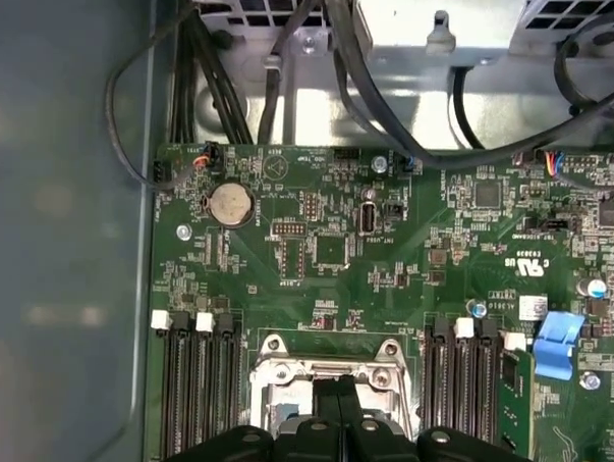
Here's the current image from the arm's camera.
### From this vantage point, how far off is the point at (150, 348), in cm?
Close to 19.6 cm.

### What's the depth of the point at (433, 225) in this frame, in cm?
It's 19.2 cm away.

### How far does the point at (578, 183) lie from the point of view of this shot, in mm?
I'd say 188 mm.

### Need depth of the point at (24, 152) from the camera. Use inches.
Close to 4.7 in.

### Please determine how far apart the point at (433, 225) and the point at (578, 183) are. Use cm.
About 7.1 cm.

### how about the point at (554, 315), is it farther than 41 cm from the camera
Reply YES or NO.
NO

